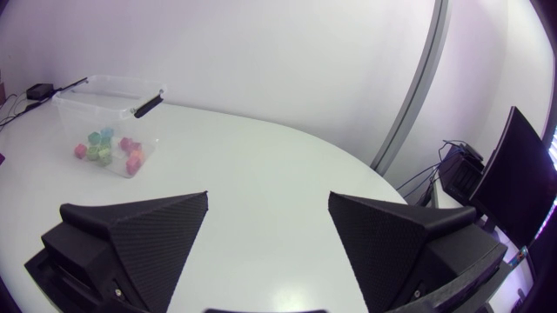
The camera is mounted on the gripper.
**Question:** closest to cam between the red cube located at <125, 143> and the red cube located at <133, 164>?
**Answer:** the red cube located at <125, 143>

